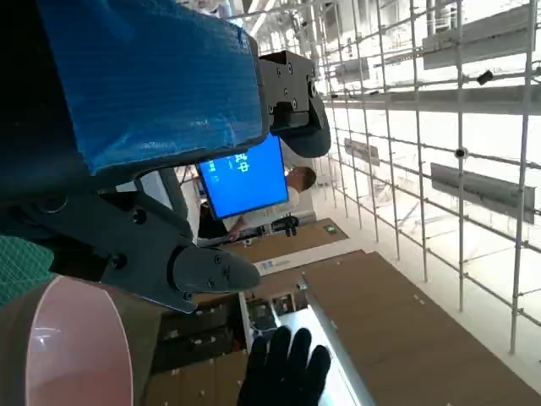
Find out if the pink bowl at pixel (72, 347) is farther than 60 centimetres from the camera
Return a boolean.
False
Please report the distance between the lens and point (147, 209). [cm]
8.0 centimetres.
What's the distance to point (317, 361) from the camera position? [cm]
35.6 centimetres.
From the camera's viewpoint, is point (89, 335) closer in than point (321, 356)? Return a boolean.
True
Let me know the depth of point (107, 364). [cm]
30.6 centimetres.
Now determine: point (56, 360) or point (72, 96), which is farther from the camera?
Point (56, 360).
